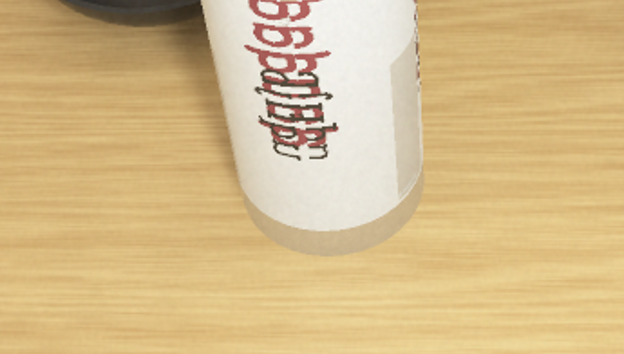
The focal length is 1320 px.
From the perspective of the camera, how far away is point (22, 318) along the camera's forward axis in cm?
45.6

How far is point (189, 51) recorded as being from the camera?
0.529m

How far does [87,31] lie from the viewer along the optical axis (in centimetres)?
54.2

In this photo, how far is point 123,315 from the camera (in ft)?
1.485

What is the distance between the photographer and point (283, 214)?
1.468 ft

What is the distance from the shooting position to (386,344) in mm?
437
